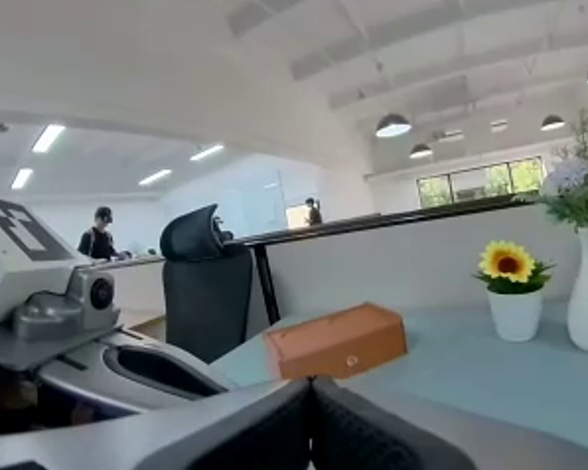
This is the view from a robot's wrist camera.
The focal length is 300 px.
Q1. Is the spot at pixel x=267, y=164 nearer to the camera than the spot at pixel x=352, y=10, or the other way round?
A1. the spot at pixel x=352, y=10

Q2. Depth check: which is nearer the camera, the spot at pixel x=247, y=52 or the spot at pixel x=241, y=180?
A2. the spot at pixel x=247, y=52

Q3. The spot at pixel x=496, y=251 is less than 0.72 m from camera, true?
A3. yes

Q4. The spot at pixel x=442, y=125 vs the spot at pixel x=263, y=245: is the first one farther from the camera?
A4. yes

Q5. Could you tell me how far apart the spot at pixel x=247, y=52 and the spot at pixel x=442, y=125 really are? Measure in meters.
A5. about 3.97 m

